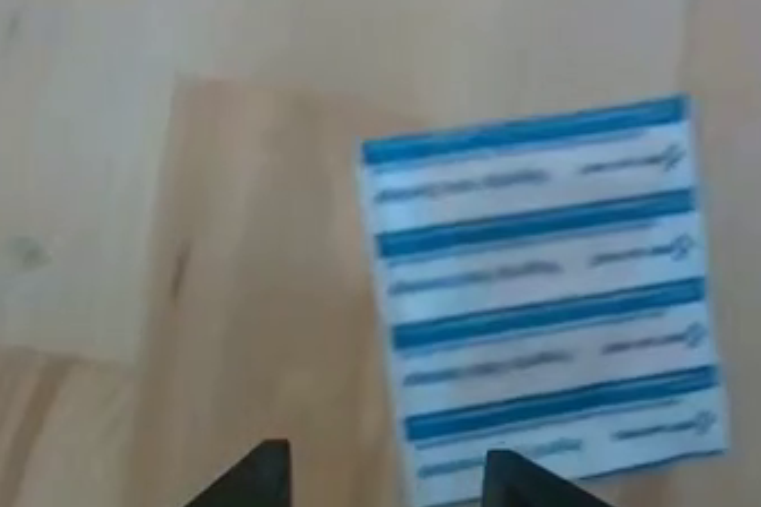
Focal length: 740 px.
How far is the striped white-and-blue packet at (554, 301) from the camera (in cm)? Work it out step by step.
True size ≈ 5.8 cm
Edges: (387, 326), (705, 280)
Size in pixels = √((705 − 387)² + (326 − 280)²) = 321 px
Distance from the camera = focal length × true size / size in pixels = 740 × 5.8 / 321 = 13.4 cm
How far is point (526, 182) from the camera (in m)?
0.126
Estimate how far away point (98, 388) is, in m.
0.120
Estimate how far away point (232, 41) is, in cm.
12.1
